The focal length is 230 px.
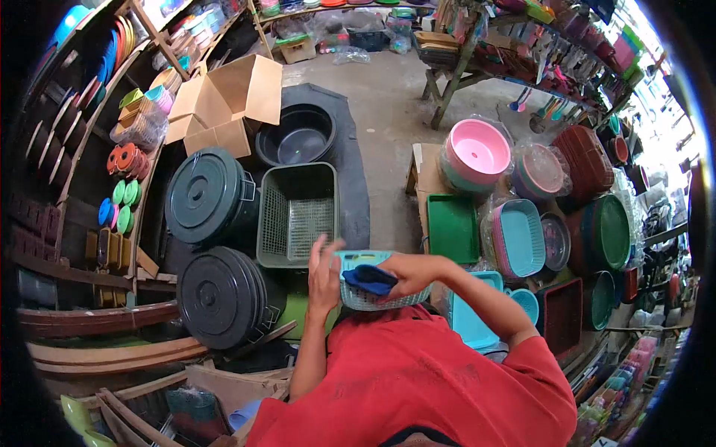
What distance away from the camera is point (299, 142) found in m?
1.588

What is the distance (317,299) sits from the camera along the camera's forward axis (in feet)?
1.452

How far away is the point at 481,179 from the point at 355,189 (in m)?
0.956

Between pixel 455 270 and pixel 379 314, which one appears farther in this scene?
pixel 379 314

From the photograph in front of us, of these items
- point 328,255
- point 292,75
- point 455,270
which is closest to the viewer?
point 455,270

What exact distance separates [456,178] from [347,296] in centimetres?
75.3

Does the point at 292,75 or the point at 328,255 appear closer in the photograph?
the point at 328,255

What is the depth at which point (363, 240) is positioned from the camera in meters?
1.532

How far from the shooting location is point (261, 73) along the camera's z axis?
4.466 ft

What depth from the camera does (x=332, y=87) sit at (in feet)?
6.431

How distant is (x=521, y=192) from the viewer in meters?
0.886

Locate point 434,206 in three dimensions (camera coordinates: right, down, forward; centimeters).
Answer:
(42.5, -6.2, 121.3)

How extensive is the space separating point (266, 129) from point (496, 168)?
139.1 centimetres

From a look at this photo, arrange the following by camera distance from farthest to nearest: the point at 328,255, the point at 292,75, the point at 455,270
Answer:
1. the point at 292,75
2. the point at 328,255
3. the point at 455,270

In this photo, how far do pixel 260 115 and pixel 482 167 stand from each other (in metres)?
1.301

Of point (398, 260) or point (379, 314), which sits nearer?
point (398, 260)

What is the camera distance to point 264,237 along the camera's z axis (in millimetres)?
1204

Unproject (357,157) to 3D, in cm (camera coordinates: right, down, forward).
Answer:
(0.9, -46.8, 176.6)

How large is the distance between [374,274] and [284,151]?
1401 millimetres

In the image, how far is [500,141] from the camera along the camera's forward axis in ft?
2.798

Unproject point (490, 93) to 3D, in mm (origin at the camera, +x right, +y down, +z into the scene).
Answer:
(1673, -1556, 2212)

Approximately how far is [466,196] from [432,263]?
0.842m

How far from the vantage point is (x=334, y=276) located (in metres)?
0.444
